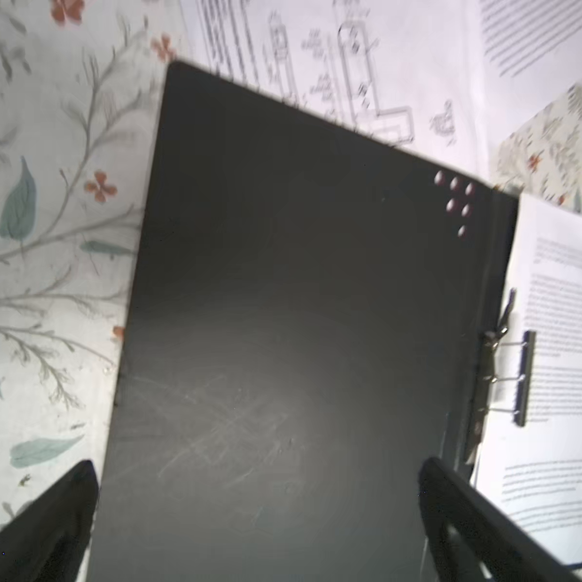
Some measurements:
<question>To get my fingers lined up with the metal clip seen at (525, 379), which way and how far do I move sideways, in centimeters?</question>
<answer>Maybe 22.3cm right.</answer>
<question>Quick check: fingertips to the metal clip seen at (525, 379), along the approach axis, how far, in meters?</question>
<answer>The metal clip seen at (525, 379): 0.145m.</answer>
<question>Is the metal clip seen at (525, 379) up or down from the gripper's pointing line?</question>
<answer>Go down.</answer>
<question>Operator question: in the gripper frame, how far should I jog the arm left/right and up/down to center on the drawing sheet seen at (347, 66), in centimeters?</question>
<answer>The gripper should go 5.9cm right and 11.4cm up.</answer>
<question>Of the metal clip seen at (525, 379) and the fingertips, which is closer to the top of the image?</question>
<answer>The metal clip seen at (525, 379) is closer to the top edge than the fingertips.</answer>
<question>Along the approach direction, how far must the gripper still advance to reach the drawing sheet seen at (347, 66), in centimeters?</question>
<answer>The drawing sheet seen at (347, 66): 18.2cm.</answer>
